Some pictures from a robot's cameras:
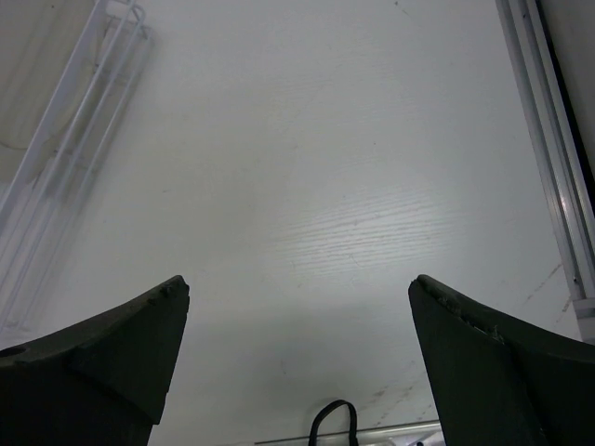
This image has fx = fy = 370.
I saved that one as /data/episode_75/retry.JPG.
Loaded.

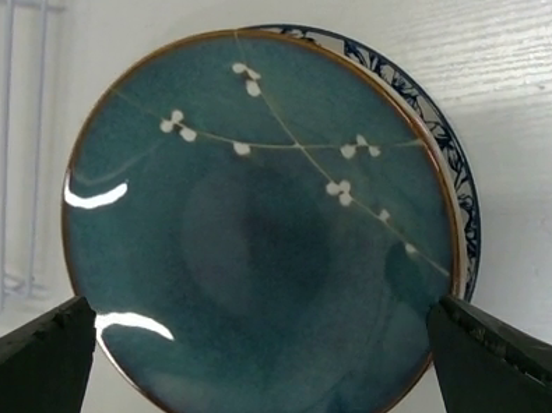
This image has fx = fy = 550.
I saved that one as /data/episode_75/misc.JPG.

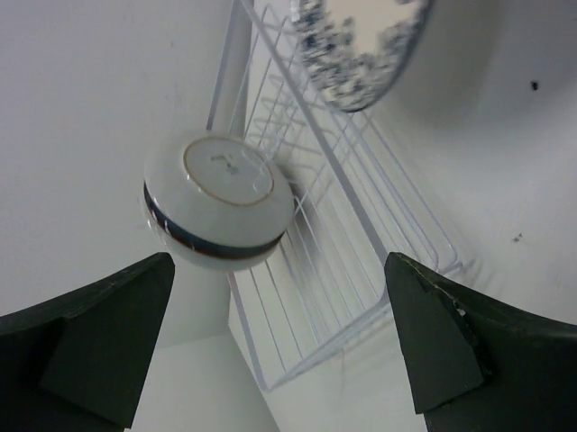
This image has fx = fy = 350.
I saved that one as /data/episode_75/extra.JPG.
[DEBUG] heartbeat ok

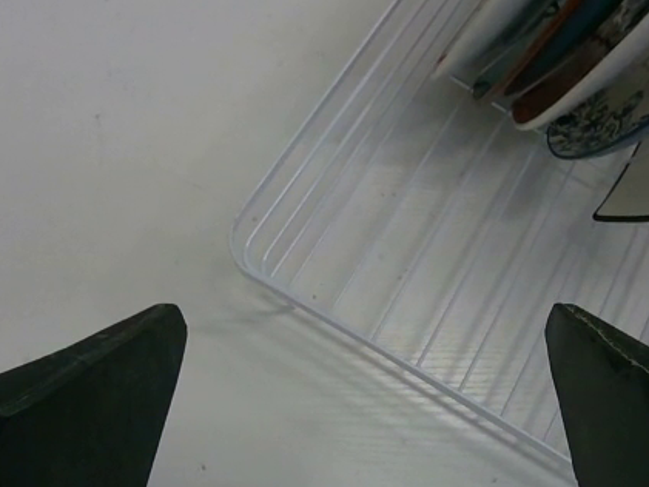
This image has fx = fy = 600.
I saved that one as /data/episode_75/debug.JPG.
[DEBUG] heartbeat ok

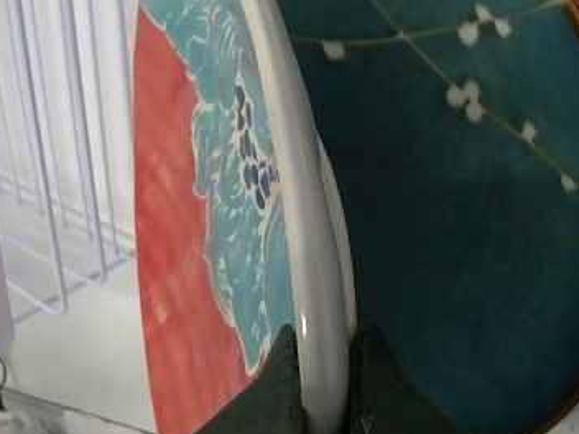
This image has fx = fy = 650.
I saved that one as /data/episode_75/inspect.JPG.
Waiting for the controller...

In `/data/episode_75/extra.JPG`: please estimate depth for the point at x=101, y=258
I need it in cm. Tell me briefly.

The depth of the point at x=101, y=258 is 77 centimetres.

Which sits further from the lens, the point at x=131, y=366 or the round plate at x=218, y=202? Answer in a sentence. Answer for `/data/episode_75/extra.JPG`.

Comparing the point at x=131, y=366 and the round plate at x=218, y=202, the more distant object is the round plate at x=218, y=202.

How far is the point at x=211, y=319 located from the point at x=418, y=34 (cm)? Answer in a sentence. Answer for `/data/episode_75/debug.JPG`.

As the crow flies, the point at x=211, y=319 to the point at x=418, y=34 is 25 centimetres.

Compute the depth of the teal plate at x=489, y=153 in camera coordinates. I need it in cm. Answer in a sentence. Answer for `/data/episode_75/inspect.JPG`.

The teal plate at x=489, y=153 has a depth from the camera of 19 centimetres.

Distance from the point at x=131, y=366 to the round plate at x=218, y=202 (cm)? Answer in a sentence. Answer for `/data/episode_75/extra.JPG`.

Measured point to point, the round plate at x=218, y=202 and the point at x=131, y=366 are 33 centimetres apart.

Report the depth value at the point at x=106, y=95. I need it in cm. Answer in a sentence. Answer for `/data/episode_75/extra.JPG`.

The z-distance from the camera to the point at x=106, y=95 is 65 centimetres.

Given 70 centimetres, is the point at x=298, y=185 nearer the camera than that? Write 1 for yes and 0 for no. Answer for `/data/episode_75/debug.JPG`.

1

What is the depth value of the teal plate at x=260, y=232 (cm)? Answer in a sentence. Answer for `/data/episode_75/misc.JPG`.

Seen from the camera, the teal plate at x=260, y=232 lies at a depth of 28 centimetres.

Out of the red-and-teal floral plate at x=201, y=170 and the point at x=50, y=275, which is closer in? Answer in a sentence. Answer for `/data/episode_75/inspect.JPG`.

Looking at the red-and-teal floral plate at x=201, y=170 and the point at x=50, y=275, what sits nearer the lens is the red-and-teal floral plate at x=201, y=170.

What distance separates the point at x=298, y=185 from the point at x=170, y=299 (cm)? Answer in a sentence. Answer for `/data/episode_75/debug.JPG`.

Measured in 3D, the distance from the point at x=298, y=185 to the point at x=170, y=299 is 11 centimetres.

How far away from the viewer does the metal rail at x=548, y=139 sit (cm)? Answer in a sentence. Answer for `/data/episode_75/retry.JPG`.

The distance between the lens and the metal rail at x=548, y=139 is 38 centimetres.

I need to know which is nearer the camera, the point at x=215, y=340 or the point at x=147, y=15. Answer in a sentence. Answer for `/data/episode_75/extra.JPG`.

Of the point at x=215, y=340 and the point at x=147, y=15, the camera is closer to the point at x=147, y=15.

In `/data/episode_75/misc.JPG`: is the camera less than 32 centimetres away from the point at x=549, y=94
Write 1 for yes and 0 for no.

1

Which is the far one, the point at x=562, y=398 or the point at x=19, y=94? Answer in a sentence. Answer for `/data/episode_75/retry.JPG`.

Comparing the point at x=19, y=94 and the point at x=562, y=398, the more distant object is the point at x=19, y=94.

